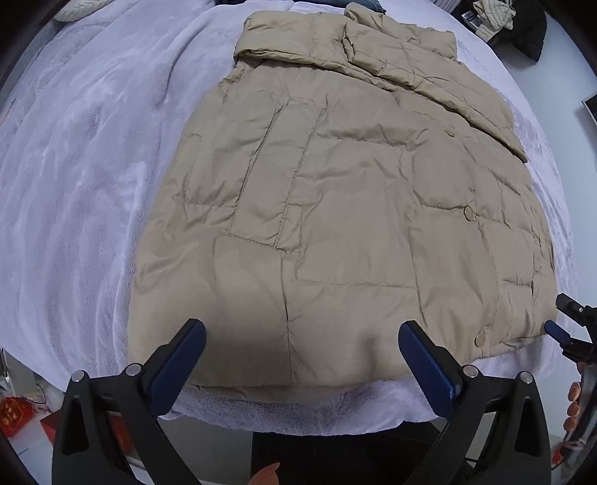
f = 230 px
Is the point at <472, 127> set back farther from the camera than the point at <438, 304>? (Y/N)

Y

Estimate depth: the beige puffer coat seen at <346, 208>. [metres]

About 0.177 metres

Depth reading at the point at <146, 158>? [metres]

About 0.182 metres

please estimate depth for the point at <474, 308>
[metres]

About 0.167 metres

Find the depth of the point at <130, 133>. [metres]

About 0.178 metres

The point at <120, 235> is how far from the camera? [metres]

About 0.164 metres

